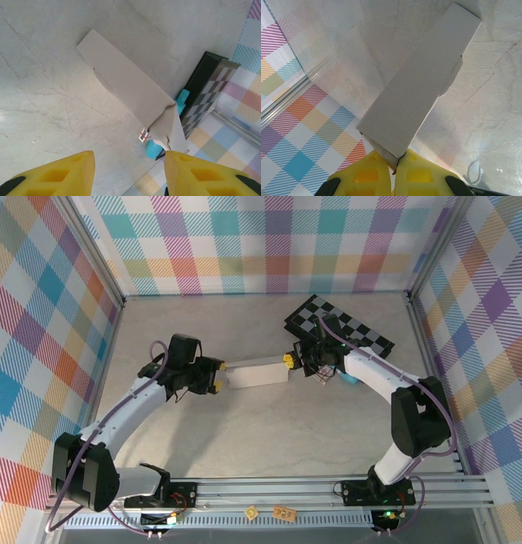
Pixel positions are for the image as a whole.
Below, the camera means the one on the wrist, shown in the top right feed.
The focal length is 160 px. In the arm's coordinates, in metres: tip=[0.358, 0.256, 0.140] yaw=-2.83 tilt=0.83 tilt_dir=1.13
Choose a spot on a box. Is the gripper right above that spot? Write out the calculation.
Box: at (420, 90)
Going straight down, the gripper lands at: (474, 39)
Error right in the image ~ -0.008 m
Error up in the image ~ 0.018 m, after correcting for the viewing angle (in raw pixels, the point is below the landing spot)
Image right, in the arm's axes = (cos(yaw), sin(yaw)) = (cos(-2.83), sin(-2.83)) = (-0.952, -0.307)
Image up, in the arm's axes = (-sin(yaw), cos(yaw)) = (0.307, -0.952)
Move = error right * image right + error up * image up = -0.008 * (-0.952, -0.307) + 0.018 * (0.307, -0.952) = (0.013, -0.015) m
New position = tip + move = (0.358, 0.256) + (0.013, -0.015) = (0.371, 0.241) m
Distance to move = sqrt(0.013**2 + (-0.015)**2) = 0.01985 m
Lined up (within 0.02 m)? 0.01985 < 0.02, so yes
